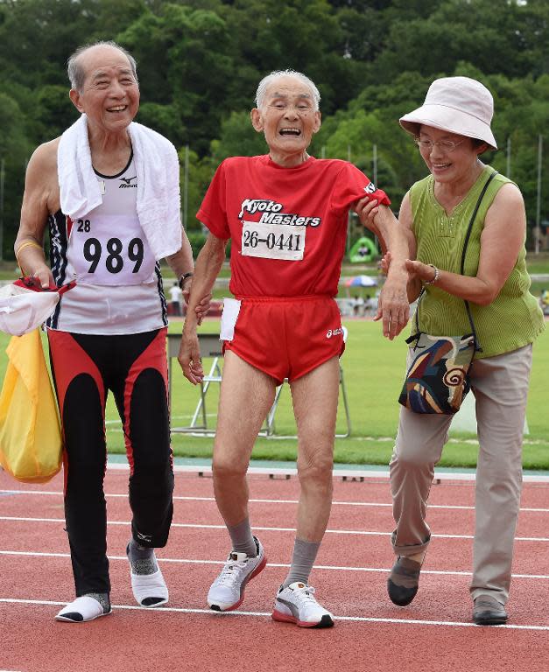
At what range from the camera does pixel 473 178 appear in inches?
453

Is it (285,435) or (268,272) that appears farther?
(285,435)

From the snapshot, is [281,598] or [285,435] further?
[285,435]

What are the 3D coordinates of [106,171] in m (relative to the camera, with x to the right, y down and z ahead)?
(-0.71, -0.70, 11.74)

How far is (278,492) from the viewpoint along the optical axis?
19.8 metres

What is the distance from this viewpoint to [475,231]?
37.2 feet

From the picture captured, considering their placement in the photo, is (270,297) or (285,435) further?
(285,435)

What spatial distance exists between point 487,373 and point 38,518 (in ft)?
20.7

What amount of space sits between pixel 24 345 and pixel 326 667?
2662mm

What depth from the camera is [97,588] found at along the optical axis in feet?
37.8

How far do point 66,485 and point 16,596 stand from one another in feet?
3.06

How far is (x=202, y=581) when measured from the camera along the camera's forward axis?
13117 millimetres

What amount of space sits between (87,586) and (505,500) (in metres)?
1.77

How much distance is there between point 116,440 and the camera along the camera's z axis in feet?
87.6

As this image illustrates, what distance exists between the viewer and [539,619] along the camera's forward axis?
37.0 feet

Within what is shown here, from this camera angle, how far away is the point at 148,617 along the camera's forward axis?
11.5 metres

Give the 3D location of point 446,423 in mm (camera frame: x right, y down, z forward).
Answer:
(723, 365, 11664)

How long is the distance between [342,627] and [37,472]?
1.44m

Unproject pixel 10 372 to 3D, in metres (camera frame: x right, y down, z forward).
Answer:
(-1.12, 0.15, 11.75)

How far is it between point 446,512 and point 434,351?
6.32 metres

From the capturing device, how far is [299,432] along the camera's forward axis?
11.4 m
